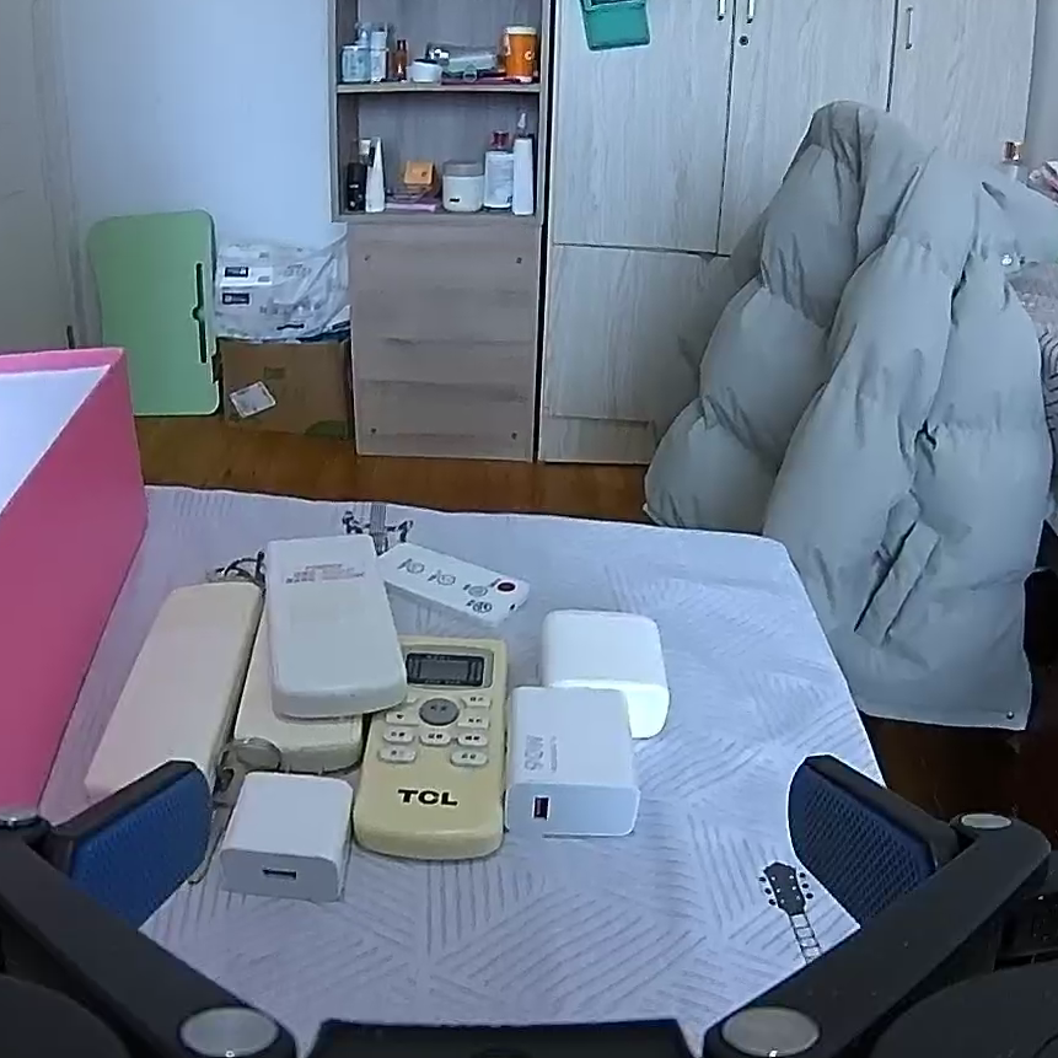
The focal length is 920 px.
How far away from the viewer does the charger near (574, 783) sit?
1) 12.9 in 2) 22.5 in
Answer: 1)
How about the charger near (574, 783), does it exceed 3 in across?
1) No 2) Yes
Answer: 1)
